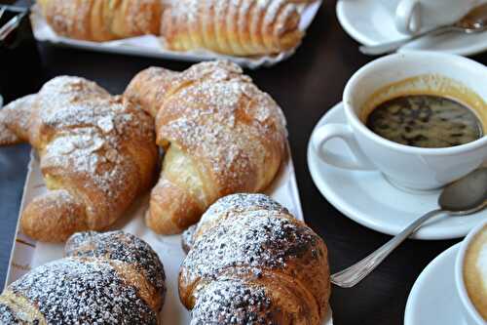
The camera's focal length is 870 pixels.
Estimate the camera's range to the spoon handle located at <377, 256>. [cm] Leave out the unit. 47.8
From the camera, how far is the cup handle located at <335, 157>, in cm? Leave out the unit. 52.8
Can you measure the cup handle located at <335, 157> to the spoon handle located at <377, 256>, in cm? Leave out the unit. 7.6
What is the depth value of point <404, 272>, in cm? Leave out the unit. 48.6
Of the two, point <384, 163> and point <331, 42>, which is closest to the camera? point <384, 163>
